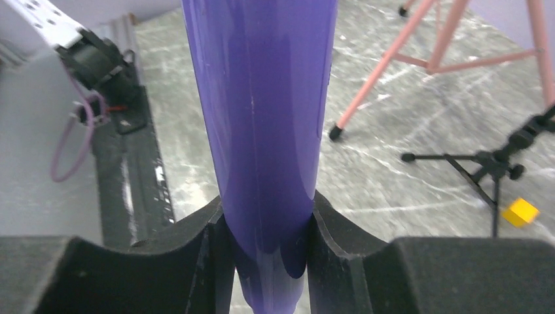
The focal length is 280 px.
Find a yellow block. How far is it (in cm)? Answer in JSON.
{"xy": [521, 212], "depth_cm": 37.3}
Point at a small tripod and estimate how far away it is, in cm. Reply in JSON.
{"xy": [494, 160], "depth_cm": 34.8}
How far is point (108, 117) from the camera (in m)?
0.579
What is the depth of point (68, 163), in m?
0.539
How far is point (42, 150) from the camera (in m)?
0.565
